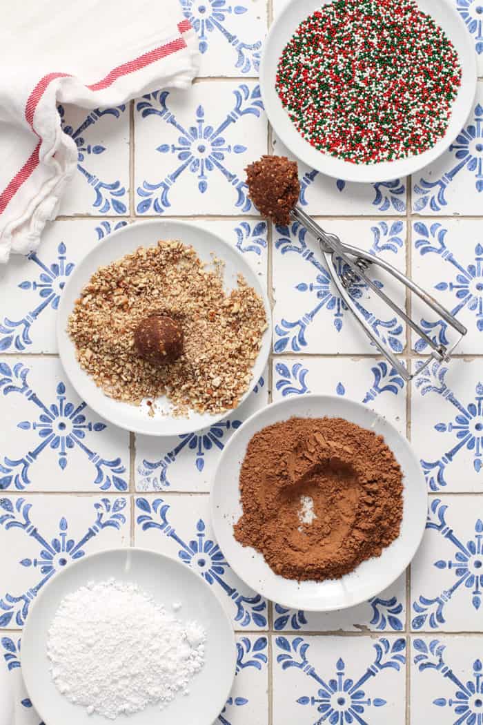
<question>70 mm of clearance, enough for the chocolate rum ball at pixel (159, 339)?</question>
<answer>yes</answer>
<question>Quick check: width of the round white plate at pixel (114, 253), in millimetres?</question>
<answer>153 mm</answer>
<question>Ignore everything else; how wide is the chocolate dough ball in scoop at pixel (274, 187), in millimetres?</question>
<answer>36 mm</answer>
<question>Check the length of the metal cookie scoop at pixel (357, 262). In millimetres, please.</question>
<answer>195 mm</answer>
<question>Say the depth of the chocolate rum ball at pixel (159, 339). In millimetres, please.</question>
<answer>736 mm</answer>
